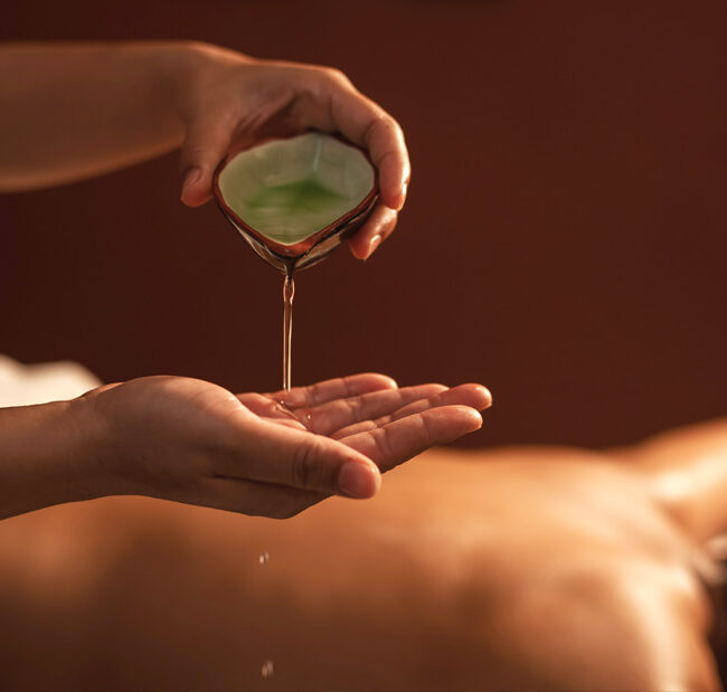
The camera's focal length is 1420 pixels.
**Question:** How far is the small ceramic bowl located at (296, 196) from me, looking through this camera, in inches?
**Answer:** 25.1in

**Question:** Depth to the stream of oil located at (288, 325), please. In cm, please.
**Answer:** 64.1cm

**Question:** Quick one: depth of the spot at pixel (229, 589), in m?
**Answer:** 0.680m

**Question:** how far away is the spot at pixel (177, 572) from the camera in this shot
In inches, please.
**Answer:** 26.9in

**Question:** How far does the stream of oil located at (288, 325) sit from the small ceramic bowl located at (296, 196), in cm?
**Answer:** 5.9cm

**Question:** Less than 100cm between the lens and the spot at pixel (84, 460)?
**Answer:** yep

